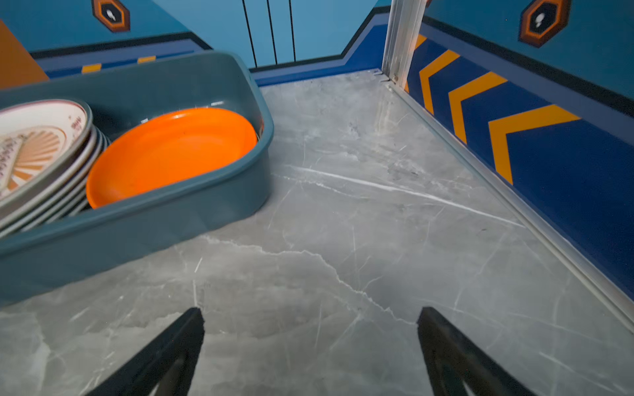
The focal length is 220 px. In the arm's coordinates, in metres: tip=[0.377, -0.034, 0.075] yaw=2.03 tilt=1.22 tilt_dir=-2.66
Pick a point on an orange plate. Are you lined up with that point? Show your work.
Orange plate: pixel (190, 142)
Where the gripper would land if lowered vertically: (313, 350)
Offset right in the picture ≈ -0.136 m
Offset up in the picture ≈ 0.183 m
Picture right, in the arm's axes = (cos(yaw), sin(yaw)) = (cos(2.03), sin(2.03)) = (-0.443, 0.896)
Picture up, in the arm's axes = (-sin(yaw), cos(yaw)) = (-0.896, -0.443)
Move = offset right × picture right + offset up × picture up = -0.136 × (-0.443, 0.896) + 0.183 × (-0.896, -0.443) = (-0.104, -0.203) m
Goal = tip + move = (0.377, -0.034) + (-0.104, -0.203) = (0.273, -0.237) m
Length of the move = √((-0.104)² + (-0.203)²) = 0.228 m
Lined up (within 0.02 m)? 0.228 ≥ 0.02, so no
